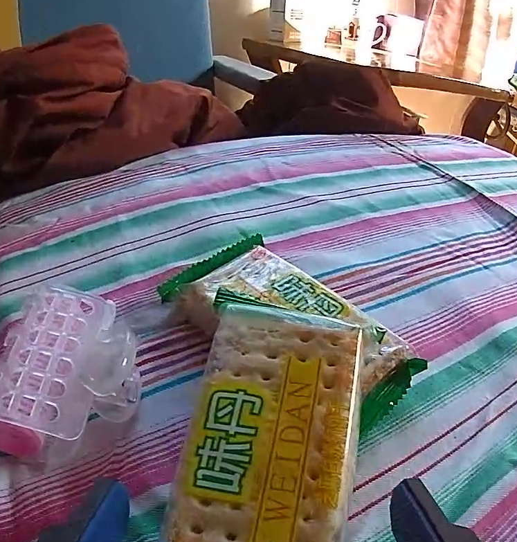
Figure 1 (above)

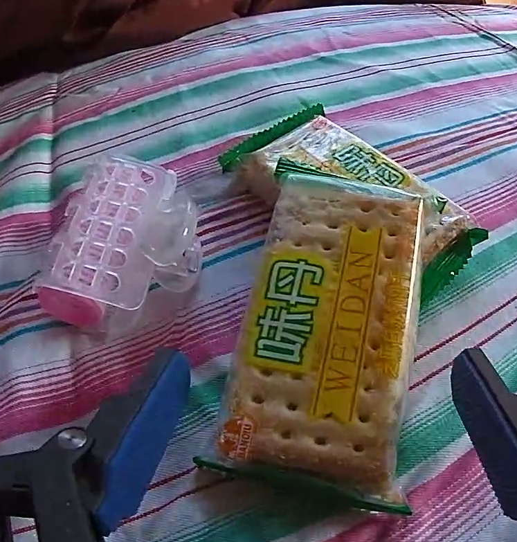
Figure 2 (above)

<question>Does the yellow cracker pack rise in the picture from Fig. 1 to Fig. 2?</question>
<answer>Yes.</answer>
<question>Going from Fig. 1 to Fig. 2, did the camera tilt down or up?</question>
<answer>Down.</answer>
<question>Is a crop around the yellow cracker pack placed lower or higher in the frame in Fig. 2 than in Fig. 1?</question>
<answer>Higher.</answer>
